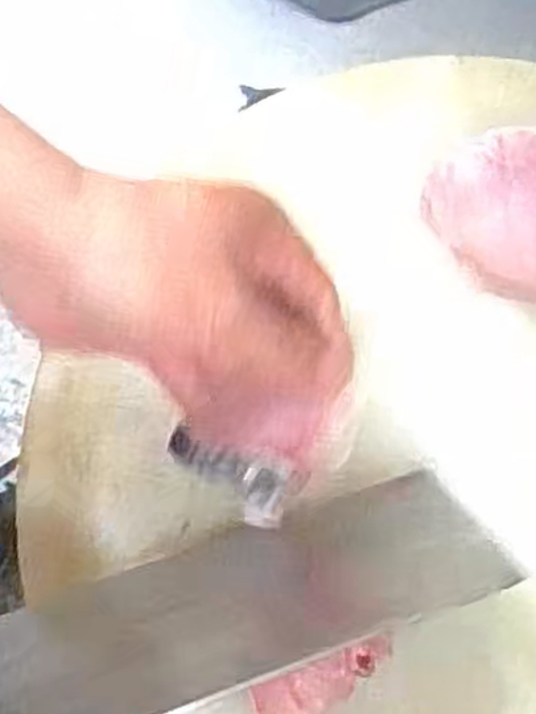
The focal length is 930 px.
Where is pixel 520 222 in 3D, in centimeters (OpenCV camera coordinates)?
(10.7, -5.7, 38.8)

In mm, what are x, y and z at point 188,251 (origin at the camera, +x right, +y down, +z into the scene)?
(-27, -37, 323)

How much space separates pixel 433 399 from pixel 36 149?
21.9cm

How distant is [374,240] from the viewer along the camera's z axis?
45.2 centimetres

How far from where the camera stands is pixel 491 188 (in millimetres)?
387

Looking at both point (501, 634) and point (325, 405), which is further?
point (501, 634)

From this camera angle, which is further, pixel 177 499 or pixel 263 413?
pixel 177 499

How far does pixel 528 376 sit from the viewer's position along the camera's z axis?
430 mm

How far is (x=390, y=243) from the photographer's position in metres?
0.451

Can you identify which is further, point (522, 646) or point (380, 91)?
point (380, 91)

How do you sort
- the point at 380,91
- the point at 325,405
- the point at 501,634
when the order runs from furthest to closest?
the point at 380,91
the point at 501,634
the point at 325,405

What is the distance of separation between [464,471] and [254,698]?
13.4 cm

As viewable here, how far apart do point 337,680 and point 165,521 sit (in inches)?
3.97

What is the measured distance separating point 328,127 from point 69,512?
0.731ft

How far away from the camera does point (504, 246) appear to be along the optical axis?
0.395 meters

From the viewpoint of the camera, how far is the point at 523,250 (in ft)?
1.293

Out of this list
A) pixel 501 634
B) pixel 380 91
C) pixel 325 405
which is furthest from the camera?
pixel 380 91

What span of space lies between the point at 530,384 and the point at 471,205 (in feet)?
0.304

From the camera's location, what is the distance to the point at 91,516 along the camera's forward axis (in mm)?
424

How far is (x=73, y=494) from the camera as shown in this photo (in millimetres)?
426

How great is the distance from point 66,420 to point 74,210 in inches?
5.81

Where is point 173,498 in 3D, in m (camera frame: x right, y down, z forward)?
(-0.042, 0.063, 0.427)

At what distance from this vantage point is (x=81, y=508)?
42.5 cm
